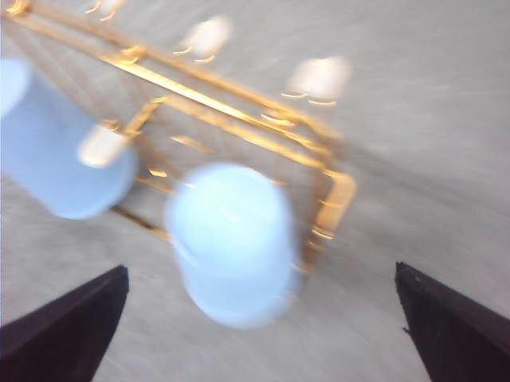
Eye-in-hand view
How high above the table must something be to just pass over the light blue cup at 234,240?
It reaches 15.0 cm.
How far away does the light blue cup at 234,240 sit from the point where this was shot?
Depth: 16.5 cm.
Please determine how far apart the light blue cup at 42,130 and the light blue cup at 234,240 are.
About 16.3 cm, straight-line.
